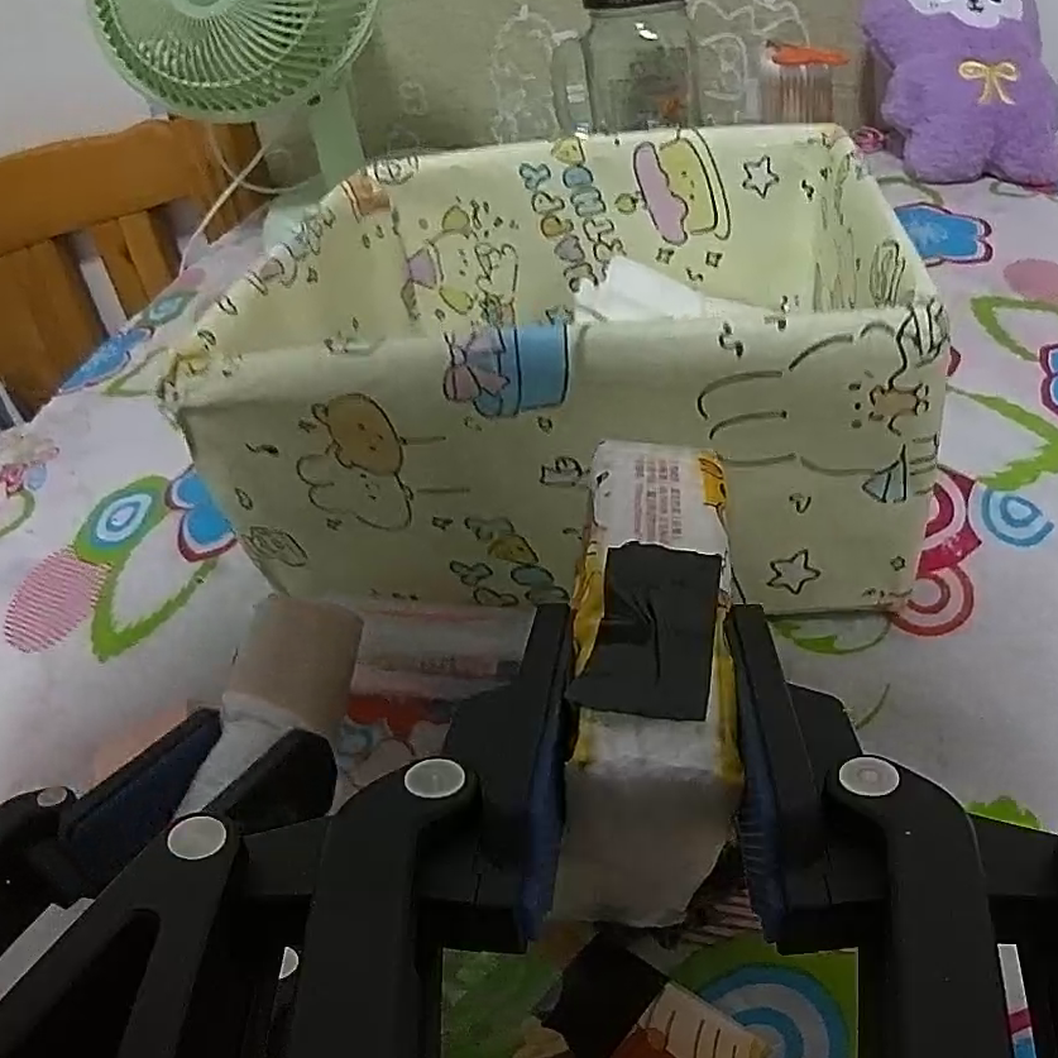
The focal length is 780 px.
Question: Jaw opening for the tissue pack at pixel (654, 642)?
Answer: 0.9 in.

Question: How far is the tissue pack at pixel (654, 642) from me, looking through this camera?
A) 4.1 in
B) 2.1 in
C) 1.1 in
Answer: A

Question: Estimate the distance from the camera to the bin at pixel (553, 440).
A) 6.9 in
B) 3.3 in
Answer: A

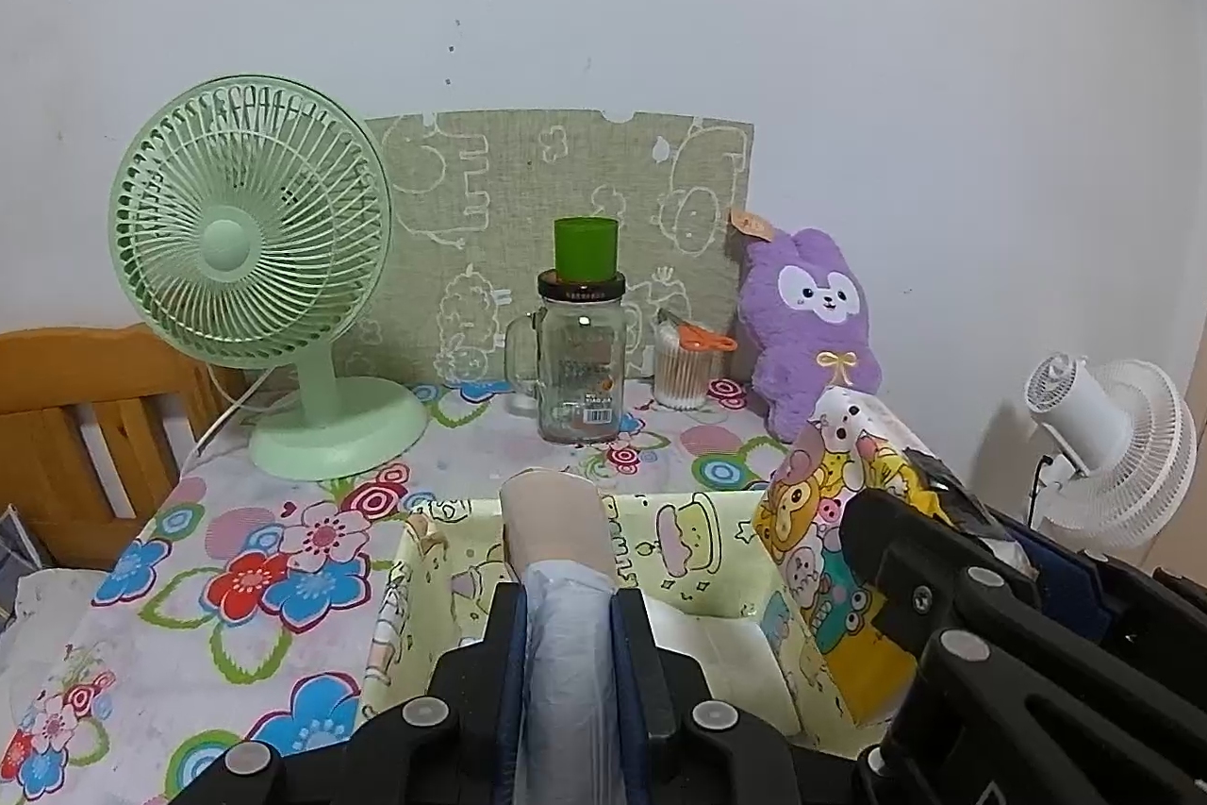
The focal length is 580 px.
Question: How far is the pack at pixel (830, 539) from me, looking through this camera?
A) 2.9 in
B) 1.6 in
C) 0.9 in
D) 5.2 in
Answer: D

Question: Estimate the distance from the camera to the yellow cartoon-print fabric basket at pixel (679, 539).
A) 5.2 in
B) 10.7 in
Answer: B

